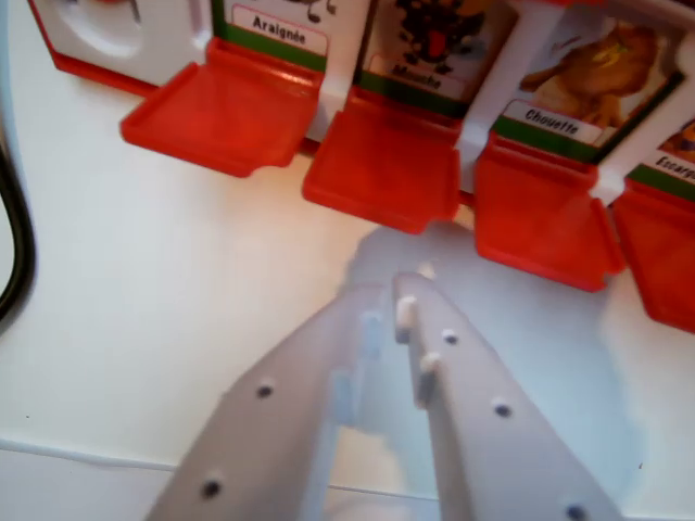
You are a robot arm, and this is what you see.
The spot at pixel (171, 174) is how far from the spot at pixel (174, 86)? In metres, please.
I get 0.042 m.
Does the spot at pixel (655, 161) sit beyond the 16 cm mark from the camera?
nope
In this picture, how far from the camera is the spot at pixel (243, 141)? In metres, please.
Estimated at 0.068 m.
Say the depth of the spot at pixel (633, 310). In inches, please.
4.3 in, roughly.
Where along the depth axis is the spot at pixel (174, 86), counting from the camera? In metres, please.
It's roughly 0.072 m from the lens.
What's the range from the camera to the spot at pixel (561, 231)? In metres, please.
Somewhere near 0.071 m.
